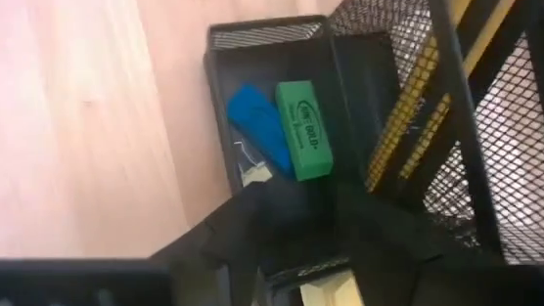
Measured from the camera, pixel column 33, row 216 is five inches away.
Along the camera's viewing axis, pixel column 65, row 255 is five inches out.
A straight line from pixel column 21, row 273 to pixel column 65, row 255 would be five inches long.
